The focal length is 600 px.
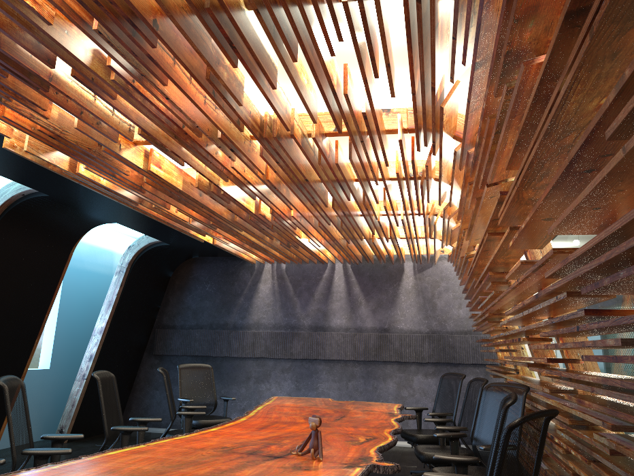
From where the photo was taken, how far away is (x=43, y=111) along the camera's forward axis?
392 cm

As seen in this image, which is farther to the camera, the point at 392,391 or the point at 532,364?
the point at 392,391

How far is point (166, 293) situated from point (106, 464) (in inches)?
319

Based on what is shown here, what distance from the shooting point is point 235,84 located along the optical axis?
3560 mm

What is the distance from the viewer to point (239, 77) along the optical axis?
11.9ft

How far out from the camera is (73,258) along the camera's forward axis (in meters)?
10.4

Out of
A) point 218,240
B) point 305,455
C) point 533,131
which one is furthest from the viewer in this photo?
point 218,240

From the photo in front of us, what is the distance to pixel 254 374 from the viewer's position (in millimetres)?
10858

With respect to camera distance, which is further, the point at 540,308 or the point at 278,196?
the point at 278,196

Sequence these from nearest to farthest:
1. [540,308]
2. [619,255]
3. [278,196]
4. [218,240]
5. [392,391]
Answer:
[619,255] < [540,308] < [278,196] < [218,240] < [392,391]

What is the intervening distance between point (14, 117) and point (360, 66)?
8.27 ft

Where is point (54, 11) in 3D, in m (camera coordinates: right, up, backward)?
(-1.28, 1.10, -2.78)

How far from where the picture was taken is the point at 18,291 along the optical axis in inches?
296

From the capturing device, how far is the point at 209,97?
3904 mm

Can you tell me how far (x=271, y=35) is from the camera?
2.83 metres

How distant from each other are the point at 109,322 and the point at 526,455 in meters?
8.34

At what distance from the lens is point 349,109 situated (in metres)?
3.75

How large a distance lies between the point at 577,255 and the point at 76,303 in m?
9.79

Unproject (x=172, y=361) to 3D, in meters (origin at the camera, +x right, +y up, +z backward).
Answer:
(-2.62, -2.21, -11.18)

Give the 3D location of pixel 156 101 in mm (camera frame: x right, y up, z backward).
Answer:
(-1032, 871, -3750)

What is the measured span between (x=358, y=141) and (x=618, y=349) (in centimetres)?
331

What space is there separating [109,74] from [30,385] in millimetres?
7499

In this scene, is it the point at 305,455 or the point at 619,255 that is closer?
the point at 619,255
